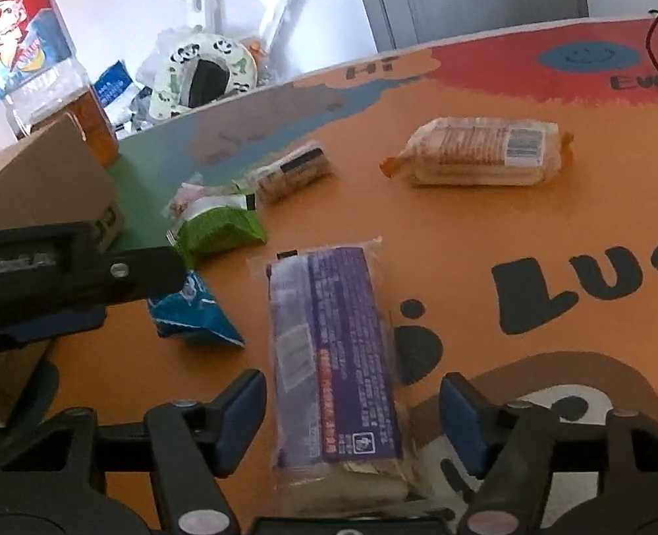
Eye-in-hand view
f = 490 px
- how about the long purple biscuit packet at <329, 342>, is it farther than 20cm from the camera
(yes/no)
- no
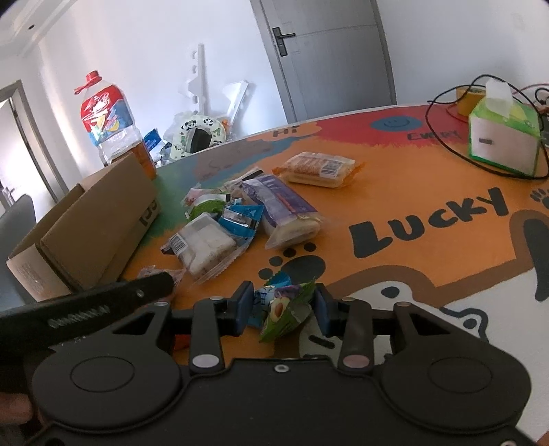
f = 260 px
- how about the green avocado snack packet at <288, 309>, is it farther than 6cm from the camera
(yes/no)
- yes
